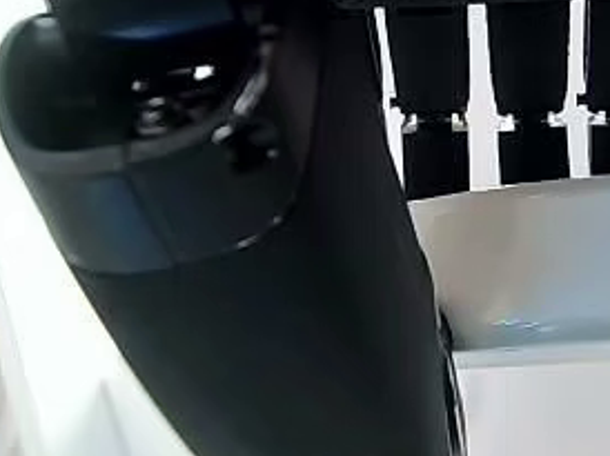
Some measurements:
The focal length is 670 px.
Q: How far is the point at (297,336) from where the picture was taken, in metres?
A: 0.071 metres
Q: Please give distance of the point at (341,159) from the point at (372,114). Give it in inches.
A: 0.3 inches
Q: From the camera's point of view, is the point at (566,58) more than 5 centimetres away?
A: yes
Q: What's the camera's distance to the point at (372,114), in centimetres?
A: 7.3 centimetres
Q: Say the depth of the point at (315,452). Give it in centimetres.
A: 7.9 centimetres
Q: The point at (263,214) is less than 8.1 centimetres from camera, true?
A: yes
